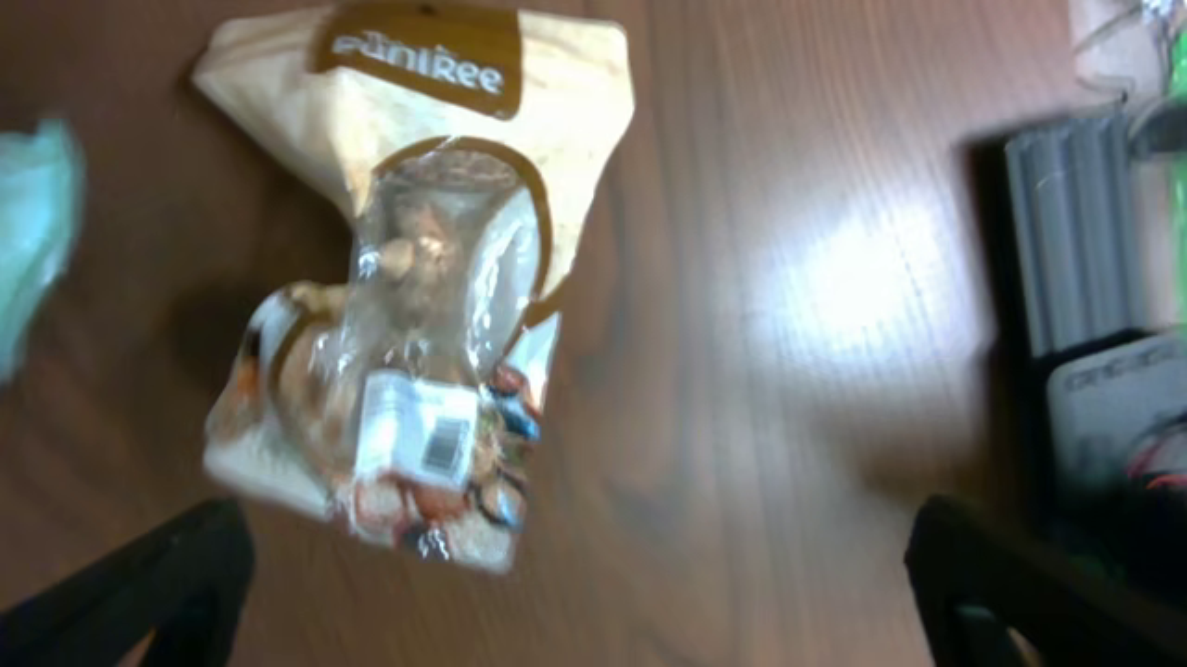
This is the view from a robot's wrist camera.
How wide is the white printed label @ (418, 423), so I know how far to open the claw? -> Around 0.04 meters.
